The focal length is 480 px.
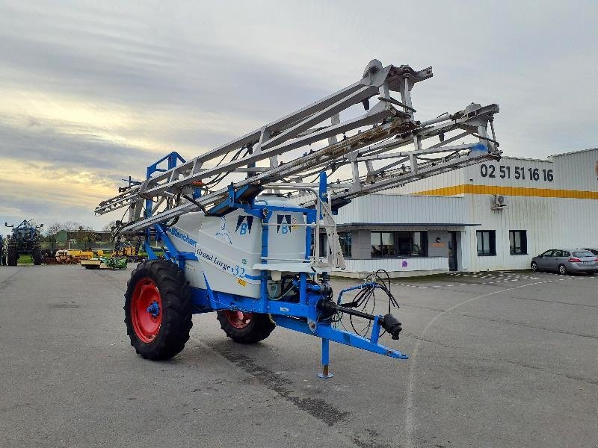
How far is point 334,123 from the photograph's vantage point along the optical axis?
17.0 feet

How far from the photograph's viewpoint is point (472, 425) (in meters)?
4.49

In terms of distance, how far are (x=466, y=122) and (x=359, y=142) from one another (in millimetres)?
2174

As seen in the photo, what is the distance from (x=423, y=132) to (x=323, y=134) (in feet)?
6.45

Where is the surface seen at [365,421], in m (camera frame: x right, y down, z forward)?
(0.63, 1.89, 4.57)

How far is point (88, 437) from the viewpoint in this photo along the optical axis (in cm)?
417

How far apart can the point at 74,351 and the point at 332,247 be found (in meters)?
4.46

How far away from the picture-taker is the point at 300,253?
6.88 m

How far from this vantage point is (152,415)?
15.5 feet

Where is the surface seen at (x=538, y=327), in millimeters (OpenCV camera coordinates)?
(4861, 2101, 9711)

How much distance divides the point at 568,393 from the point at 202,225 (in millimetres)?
5069

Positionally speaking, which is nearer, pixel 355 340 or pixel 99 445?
pixel 99 445

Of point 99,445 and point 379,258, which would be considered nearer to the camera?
point 99,445

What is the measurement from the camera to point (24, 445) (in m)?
4.02

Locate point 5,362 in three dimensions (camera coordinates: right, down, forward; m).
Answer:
(-4.08, 1.93, 6.66)

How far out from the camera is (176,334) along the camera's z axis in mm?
6602

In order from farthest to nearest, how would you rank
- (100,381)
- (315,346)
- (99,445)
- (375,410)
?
(315,346) → (100,381) → (375,410) → (99,445)

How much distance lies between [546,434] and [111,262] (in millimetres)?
31006

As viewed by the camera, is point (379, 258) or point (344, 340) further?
point (379, 258)

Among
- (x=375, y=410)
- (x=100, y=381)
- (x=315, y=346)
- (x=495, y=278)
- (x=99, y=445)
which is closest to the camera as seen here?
(x=99, y=445)

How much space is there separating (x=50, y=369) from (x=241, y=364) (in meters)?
2.51

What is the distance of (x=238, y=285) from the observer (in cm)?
645

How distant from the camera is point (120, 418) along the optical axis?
462 cm
